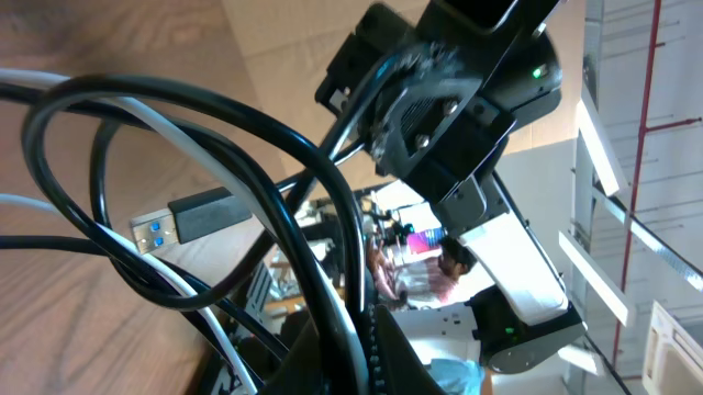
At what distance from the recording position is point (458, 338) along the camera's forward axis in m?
0.435

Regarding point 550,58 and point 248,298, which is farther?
point 248,298

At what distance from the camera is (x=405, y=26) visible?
0.183 m

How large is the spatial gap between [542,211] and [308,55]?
12.279 ft

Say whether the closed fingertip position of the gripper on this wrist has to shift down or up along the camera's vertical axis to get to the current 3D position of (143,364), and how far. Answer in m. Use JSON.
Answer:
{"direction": "down", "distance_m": 0.147}

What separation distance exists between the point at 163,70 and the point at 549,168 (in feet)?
12.807

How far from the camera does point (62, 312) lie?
0.309 metres

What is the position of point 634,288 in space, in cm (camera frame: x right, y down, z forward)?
(293.8, 94.8, 370.3)

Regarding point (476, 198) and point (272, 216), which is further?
point (476, 198)

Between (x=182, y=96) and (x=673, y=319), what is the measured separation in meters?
3.651

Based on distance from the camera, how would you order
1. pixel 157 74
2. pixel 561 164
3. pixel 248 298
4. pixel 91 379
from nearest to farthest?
pixel 91 379 < pixel 157 74 < pixel 248 298 < pixel 561 164

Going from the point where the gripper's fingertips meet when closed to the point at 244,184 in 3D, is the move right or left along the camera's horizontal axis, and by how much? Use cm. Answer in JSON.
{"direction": "left", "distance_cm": 2.2}

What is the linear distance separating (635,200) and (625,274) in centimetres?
86.9

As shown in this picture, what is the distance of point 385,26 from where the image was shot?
18.5cm

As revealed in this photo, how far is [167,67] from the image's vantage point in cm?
53.6

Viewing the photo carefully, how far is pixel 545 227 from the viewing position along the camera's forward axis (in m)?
3.928

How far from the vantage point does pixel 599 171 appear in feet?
10.050

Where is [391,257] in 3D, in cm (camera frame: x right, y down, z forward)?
(23.7, 37.8, 226.8)

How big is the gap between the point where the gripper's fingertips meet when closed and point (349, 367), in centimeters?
2.6

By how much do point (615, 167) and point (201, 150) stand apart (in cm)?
366.0

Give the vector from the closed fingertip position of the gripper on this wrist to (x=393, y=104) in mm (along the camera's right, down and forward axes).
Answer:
(15, -67, 31)

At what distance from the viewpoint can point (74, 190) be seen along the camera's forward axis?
34.3 centimetres

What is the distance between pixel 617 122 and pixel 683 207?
1128 millimetres

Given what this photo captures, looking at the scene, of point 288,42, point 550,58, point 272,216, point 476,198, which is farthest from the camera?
point 288,42

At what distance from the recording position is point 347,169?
964 millimetres

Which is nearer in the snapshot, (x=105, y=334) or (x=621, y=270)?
(x=105, y=334)

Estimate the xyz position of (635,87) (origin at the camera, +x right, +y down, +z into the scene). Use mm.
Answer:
(2325, -914, 2918)
